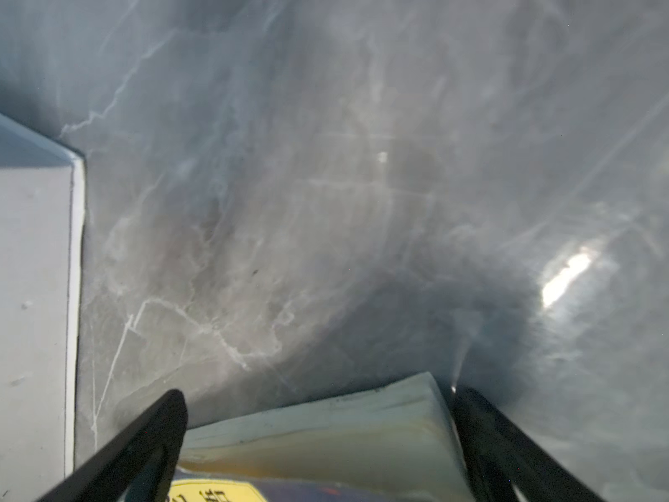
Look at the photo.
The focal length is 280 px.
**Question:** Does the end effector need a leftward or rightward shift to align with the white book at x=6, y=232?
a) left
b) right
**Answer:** a) left

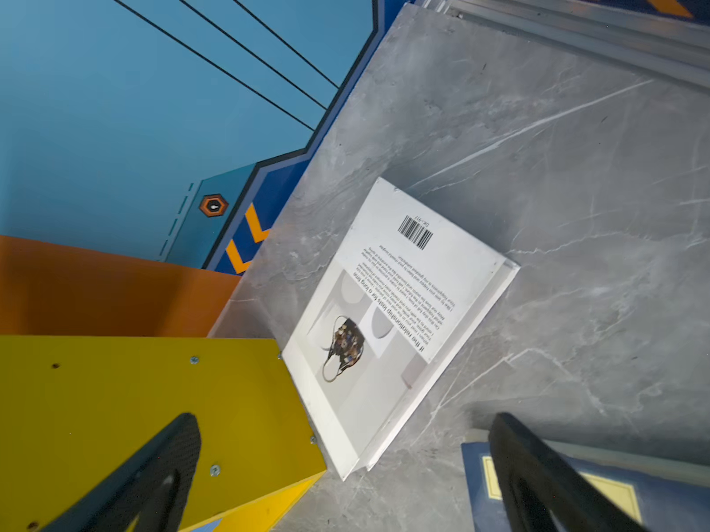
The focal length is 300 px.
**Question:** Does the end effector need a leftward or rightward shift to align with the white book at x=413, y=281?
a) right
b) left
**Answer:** a) right

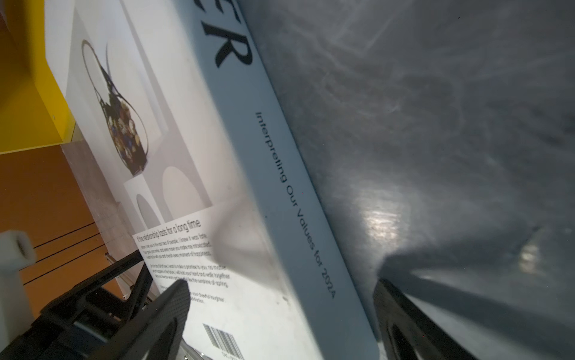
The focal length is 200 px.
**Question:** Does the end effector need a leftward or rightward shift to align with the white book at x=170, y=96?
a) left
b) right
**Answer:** a) left

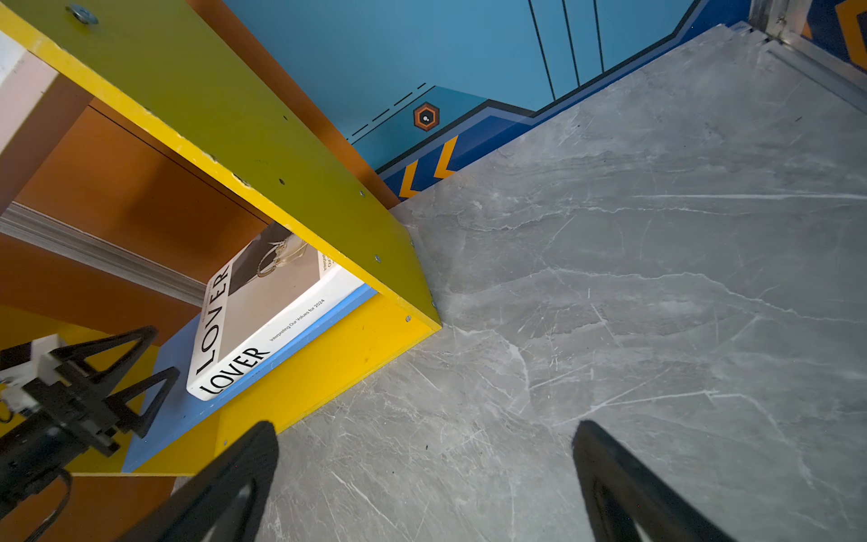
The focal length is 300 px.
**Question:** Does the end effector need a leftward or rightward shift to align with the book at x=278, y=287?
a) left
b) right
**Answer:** a) left

